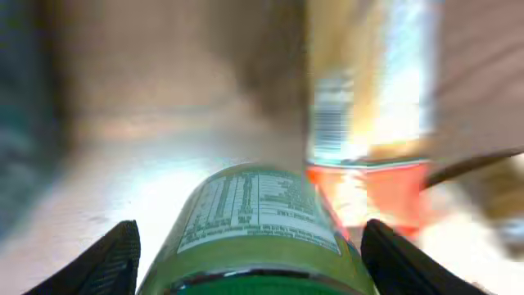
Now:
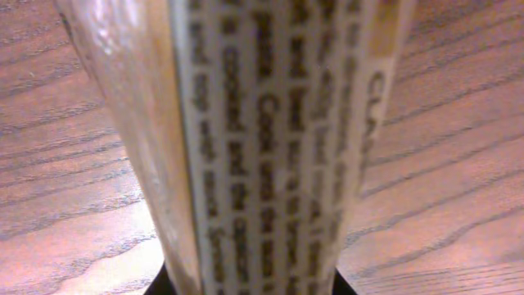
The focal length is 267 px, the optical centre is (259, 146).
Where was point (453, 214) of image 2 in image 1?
[461, 60]
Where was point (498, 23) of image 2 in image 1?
out of view
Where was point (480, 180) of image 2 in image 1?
[472, 38]
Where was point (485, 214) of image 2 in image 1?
[477, 62]
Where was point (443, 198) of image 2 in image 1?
[455, 49]
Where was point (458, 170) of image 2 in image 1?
[461, 31]
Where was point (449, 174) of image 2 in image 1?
[457, 33]
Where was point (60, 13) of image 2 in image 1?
out of view
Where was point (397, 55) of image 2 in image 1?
out of view
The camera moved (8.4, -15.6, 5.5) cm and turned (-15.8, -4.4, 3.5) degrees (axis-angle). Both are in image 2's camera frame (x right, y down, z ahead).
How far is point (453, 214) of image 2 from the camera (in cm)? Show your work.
Same point in image 1: (461, 60)
Lens distortion: small
Without the rotation = (461, 60) rotated by (15.8, 4.4, -3.5) degrees = (522, -59)
Parallax in y = -59 - 214 = -273 px
Pixels from centre = -59 - 146 = -205 px
Depth = (focal length × move down - pixels from centre × move ahead) / parallax = (267 × (-15.6) - (-205) × 5.5) / (-273) = (-4165.2 - (-1127.5)) / (-273) = -3037.7 / (-273) = 11.1 cm
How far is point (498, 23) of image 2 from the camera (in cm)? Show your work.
Same point in image 1: out of view, so can't triangulate
Estimated depth ≈ 7.8 cm
